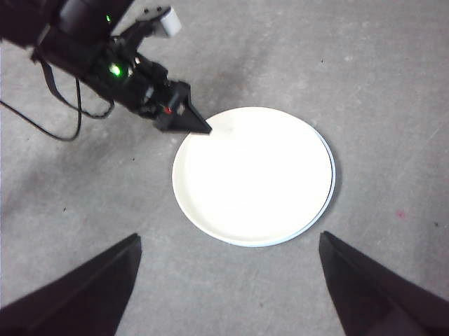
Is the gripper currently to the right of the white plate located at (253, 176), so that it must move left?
No.
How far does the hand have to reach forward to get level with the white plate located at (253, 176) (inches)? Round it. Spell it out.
Eleven inches.
